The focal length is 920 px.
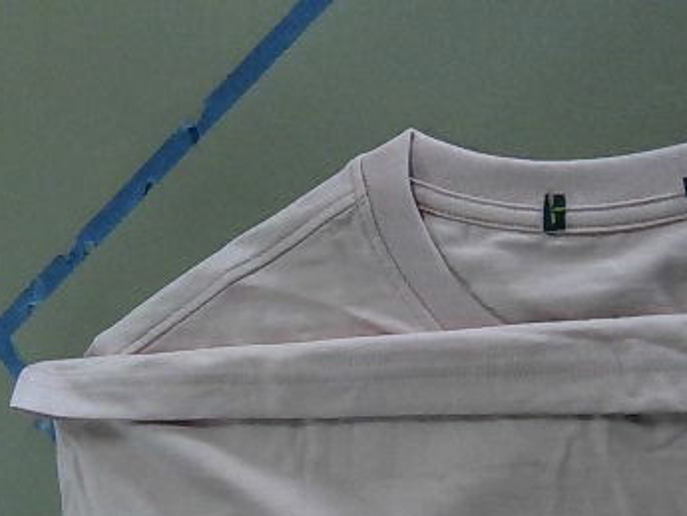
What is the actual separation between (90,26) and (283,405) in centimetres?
17.4

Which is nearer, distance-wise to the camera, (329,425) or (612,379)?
(612,379)

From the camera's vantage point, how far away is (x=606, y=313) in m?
0.30

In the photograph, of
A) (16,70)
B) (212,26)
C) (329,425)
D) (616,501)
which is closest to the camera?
(616,501)

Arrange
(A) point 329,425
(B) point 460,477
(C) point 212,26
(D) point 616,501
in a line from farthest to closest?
(C) point 212,26 → (A) point 329,425 → (B) point 460,477 → (D) point 616,501

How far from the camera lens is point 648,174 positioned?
29.6 centimetres

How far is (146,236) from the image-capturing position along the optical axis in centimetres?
37.1

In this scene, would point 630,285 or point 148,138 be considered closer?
point 630,285

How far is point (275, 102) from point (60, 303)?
125mm

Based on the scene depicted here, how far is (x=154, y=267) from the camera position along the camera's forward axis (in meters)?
0.37

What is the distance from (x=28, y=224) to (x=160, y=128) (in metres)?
0.07

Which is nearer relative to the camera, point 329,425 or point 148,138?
point 329,425

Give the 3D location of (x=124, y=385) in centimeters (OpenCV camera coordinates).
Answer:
(-8.7, 5.1, 36.9)

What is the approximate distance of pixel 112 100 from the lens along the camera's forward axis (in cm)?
38.0

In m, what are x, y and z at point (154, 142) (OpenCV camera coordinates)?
(-0.074, -0.045, 0.372)

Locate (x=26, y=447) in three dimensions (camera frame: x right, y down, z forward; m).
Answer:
(-0.133, 0.080, 0.389)

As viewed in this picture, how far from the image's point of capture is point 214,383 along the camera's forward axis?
0.35 metres

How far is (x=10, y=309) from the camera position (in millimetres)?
396

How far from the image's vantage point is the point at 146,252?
1.214 feet

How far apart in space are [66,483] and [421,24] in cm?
23.0

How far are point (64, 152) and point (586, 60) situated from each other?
21.2 cm

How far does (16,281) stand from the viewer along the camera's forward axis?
1.298 feet

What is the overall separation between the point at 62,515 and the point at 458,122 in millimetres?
226
